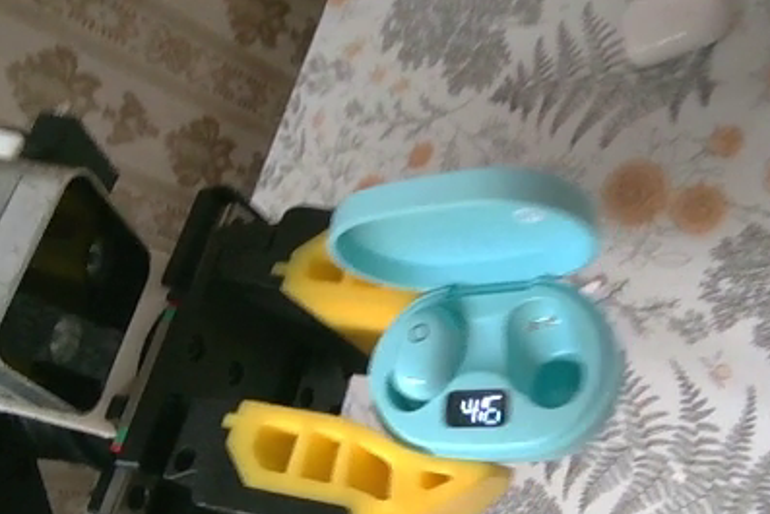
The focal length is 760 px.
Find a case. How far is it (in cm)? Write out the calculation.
Location: (499, 367)
Edge pixels: (450, 173), (504, 461)
Apparent size = √((504 − 450)² + (461 − 173)²) = 293 px
True size ≈ 6.0 cm
Depth = focal length × true size ÷ apparent size = 760 × 6.0 ÷ 293 = 15.6 cm
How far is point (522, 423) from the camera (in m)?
0.156
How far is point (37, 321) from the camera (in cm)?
15.1
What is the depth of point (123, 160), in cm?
65.6
